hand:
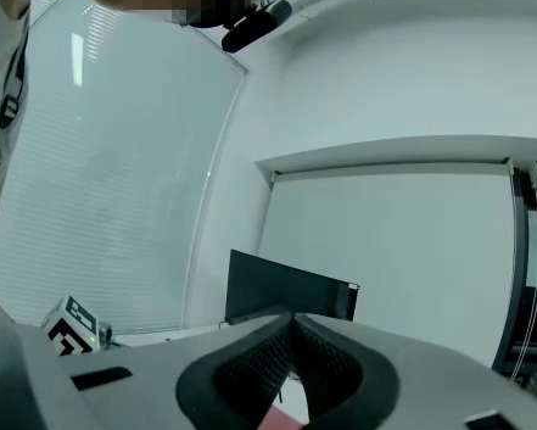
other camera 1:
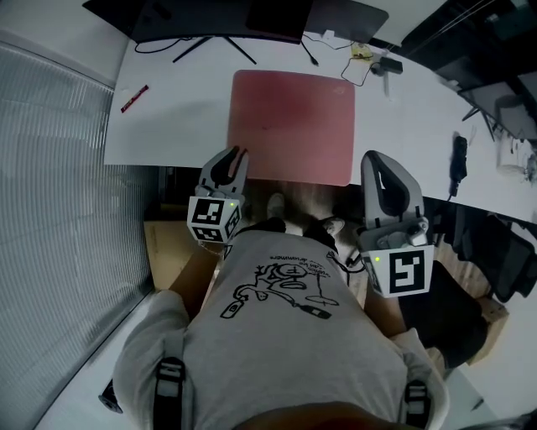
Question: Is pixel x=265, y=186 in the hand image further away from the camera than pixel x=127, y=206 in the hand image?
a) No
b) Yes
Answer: b)

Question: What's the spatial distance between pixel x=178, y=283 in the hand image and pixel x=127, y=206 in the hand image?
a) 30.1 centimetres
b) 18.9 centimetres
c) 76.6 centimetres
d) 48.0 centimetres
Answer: d)

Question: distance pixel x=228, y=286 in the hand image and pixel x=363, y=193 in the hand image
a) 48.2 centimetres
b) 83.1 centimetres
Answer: b)

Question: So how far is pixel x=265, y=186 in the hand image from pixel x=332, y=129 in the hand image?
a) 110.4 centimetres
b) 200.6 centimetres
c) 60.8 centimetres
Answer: c)

